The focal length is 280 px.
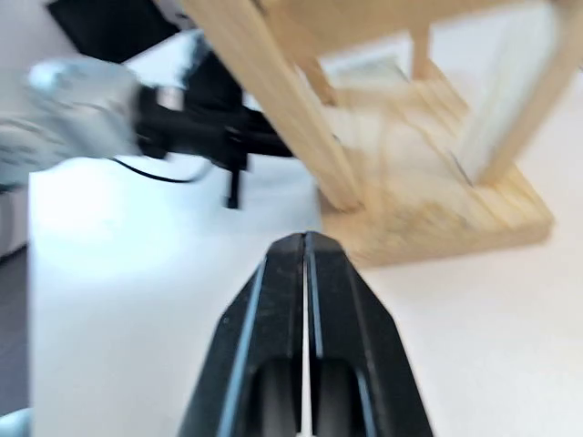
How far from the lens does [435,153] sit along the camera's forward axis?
0.207m

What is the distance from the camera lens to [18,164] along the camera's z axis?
19.6 cm

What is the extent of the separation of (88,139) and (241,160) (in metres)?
0.105

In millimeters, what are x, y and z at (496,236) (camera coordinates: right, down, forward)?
(118, 2, 163)

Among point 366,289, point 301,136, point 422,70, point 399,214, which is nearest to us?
point 366,289

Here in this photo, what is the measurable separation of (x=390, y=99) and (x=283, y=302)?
0.258m

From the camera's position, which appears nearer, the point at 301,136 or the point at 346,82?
the point at 301,136

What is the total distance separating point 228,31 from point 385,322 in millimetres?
105

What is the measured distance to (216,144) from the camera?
20.4cm

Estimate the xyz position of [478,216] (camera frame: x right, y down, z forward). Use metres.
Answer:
(0.112, -0.010, 0.169)

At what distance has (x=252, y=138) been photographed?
20.6 centimetres

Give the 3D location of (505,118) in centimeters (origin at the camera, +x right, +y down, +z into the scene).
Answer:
(10.6, -5.8, 14.0)

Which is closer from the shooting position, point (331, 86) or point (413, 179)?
point (413, 179)

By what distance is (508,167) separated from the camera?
6.57 inches

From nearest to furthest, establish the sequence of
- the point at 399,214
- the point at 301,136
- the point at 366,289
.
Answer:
the point at 366,289 → the point at 301,136 → the point at 399,214

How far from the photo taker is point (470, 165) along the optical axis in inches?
7.13

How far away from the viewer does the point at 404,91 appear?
0.260 m

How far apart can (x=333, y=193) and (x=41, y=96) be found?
202mm

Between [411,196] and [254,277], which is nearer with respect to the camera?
[254,277]

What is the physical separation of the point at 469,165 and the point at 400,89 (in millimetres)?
124

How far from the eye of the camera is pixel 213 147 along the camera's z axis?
8.10 inches

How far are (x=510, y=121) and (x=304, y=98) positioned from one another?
0.342ft

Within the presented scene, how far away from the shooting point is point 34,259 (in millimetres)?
283
